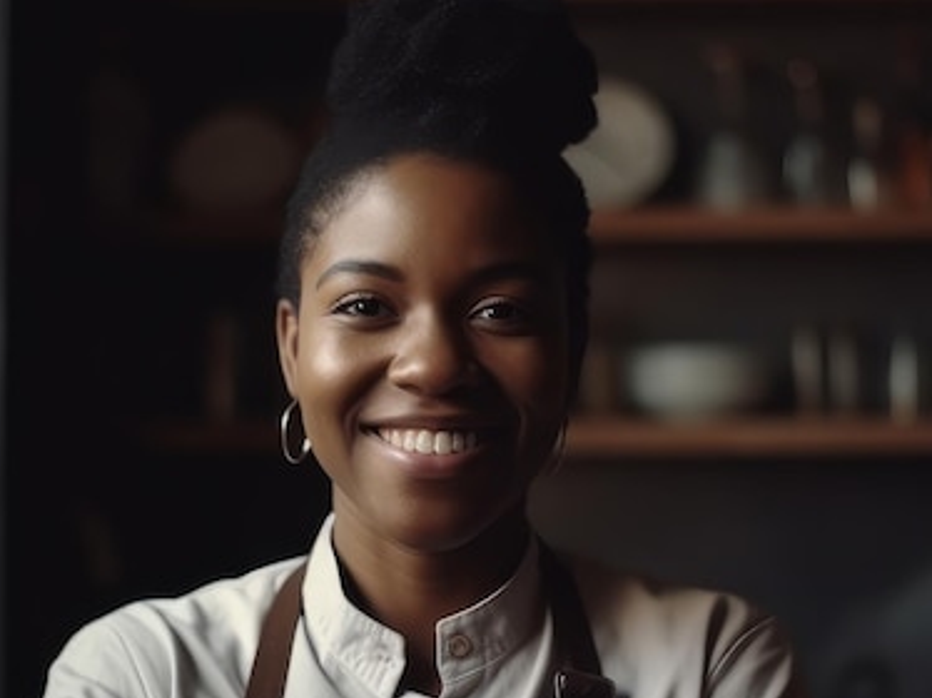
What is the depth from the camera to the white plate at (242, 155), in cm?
336.3
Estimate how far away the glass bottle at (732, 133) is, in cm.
329.7
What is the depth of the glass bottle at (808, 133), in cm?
337.4
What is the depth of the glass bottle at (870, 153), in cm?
334.6
